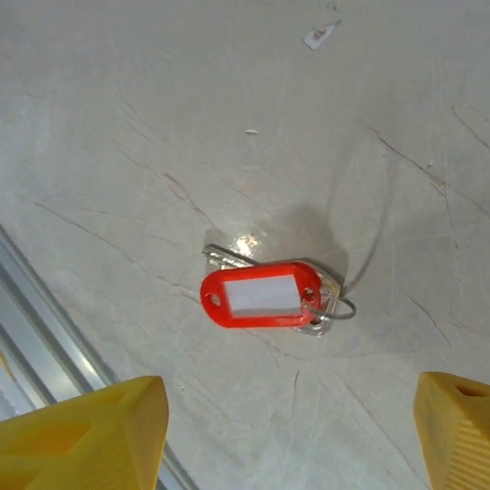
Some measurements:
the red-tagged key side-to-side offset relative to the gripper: Left: 5 mm.
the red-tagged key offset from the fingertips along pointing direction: 51 mm.
